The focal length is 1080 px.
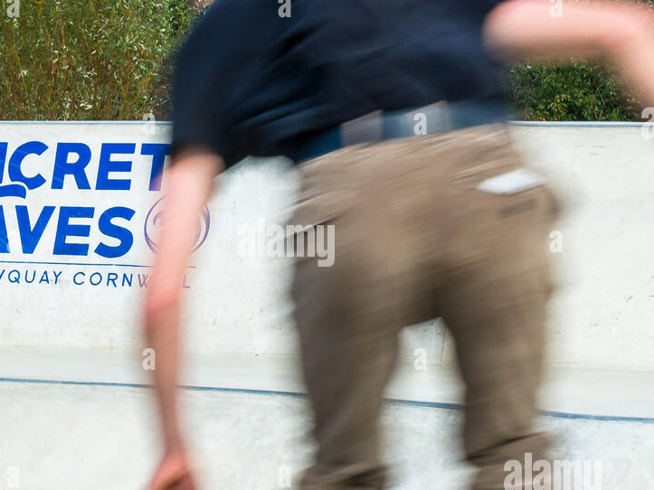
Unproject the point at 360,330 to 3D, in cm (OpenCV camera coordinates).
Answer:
(6, 15, 194)

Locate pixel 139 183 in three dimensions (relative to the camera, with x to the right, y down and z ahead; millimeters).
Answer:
(-1591, -526, 9167)

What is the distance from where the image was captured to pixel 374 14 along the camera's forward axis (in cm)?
200

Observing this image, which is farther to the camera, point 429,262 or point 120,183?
point 120,183

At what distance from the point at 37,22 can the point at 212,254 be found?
1341 centimetres

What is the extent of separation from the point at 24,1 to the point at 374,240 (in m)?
20.7

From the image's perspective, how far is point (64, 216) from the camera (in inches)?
362

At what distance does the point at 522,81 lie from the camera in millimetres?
21434

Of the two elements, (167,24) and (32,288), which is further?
(167,24)

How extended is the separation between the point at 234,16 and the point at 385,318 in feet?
2.02

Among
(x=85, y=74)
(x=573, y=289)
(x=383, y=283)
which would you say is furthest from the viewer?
(x=85, y=74)

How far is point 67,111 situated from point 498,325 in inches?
783

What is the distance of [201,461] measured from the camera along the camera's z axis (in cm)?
562

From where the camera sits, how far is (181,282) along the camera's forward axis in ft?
6.50

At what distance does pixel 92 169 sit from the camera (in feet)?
30.6

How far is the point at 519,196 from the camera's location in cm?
201

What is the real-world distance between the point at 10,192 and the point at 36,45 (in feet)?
41.2

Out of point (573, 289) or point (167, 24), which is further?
point (167, 24)

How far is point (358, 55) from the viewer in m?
1.97

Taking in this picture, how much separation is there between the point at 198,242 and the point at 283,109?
24.2ft

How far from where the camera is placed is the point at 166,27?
2137 cm

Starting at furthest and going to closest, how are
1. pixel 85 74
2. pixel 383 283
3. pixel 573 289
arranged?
pixel 85 74
pixel 573 289
pixel 383 283

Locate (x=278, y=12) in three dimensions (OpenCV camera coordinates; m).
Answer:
(-0.09, -0.42, 1.97)
